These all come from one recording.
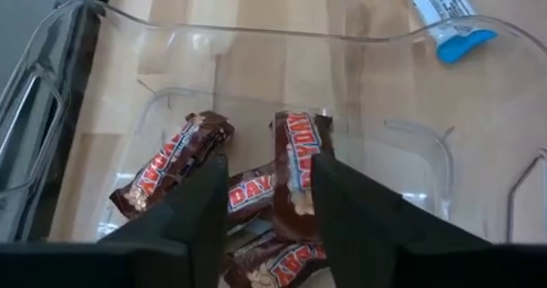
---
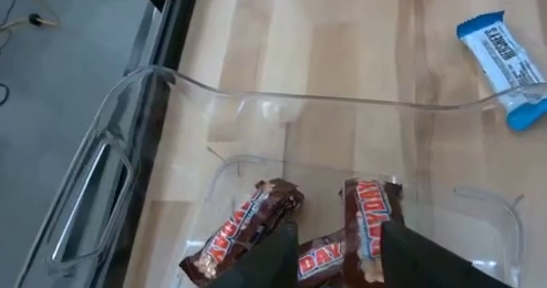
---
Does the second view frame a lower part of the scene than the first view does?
no

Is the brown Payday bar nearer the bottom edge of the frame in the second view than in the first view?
yes

